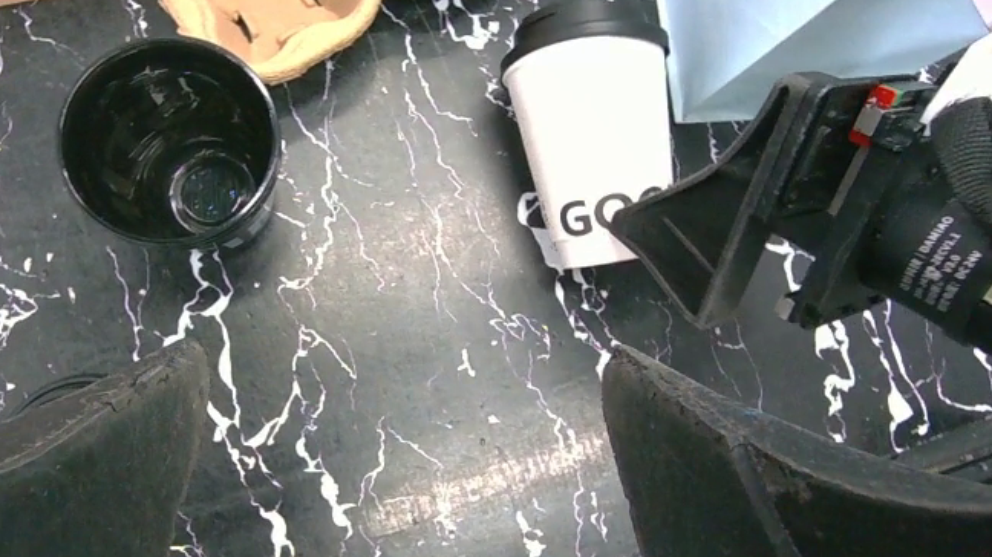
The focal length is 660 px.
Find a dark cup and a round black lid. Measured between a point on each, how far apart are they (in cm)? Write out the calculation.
Dark cup: pixel (170, 143), depth: about 33.5 cm
Round black lid: pixel (590, 17), depth: about 32.3 cm
Gap in the image plane: about 21.8 cm
Depth gap = 33.5 - 32.3 = 1.2 cm
Distance = sqrt(gap in the image plane^2 + depth gap^2) = sqrt(21.8^2 + 1.2^2) = 21.8 cm
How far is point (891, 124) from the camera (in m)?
0.215
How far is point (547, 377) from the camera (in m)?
0.379
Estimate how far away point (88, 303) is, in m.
0.356
